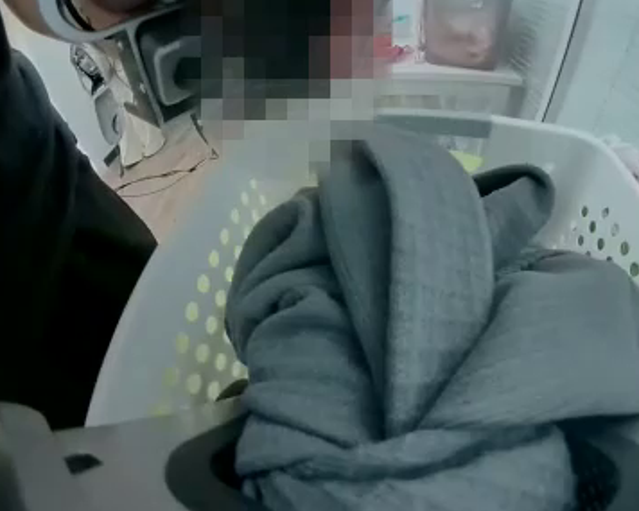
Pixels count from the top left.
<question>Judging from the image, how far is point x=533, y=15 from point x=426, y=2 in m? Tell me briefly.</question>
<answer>Looks like 0.311 metres.</answer>
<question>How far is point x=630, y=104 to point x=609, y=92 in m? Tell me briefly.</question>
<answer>Just about 0.066 metres.</answer>
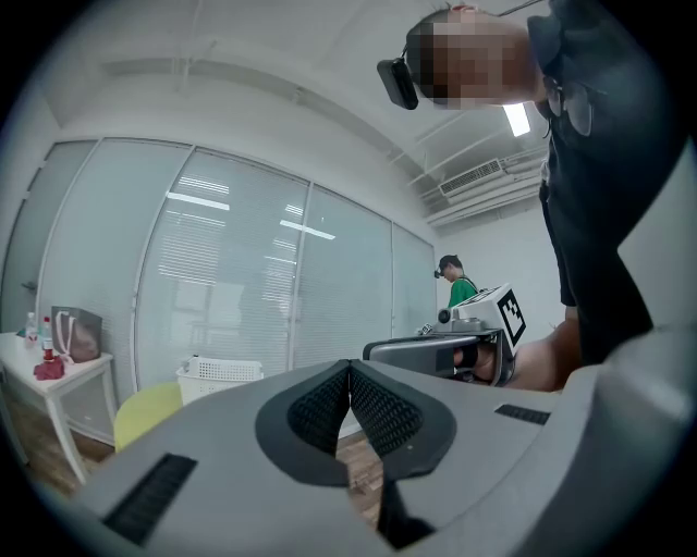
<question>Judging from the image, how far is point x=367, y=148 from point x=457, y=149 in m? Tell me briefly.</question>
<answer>Looks like 1.282 metres.</answer>
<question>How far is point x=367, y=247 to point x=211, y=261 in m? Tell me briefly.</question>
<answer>Just about 1.358 metres.</answer>
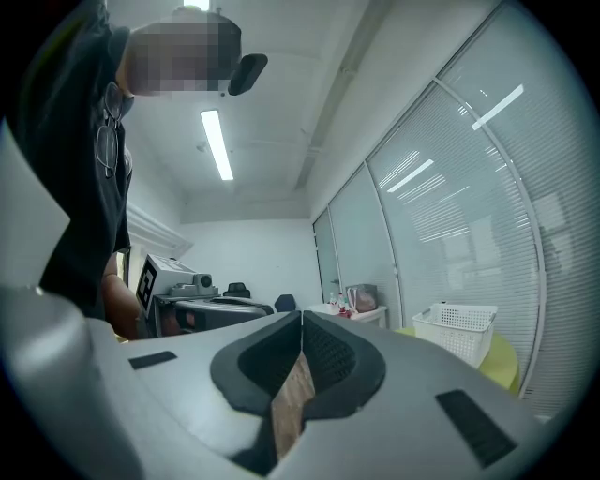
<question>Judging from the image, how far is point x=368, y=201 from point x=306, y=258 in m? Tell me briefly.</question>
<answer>Looks like 1.925 metres.</answer>
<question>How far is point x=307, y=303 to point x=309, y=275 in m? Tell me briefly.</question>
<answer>Just about 0.597 metres.</answer>
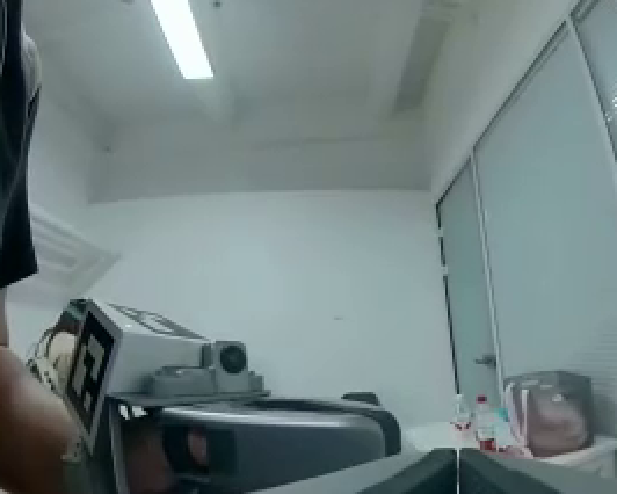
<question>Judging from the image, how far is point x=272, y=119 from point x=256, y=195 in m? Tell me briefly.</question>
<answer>Looks like 0.770 metres.</answer>
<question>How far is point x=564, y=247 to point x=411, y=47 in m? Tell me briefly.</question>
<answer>Just about 2.268 metres.</answer>
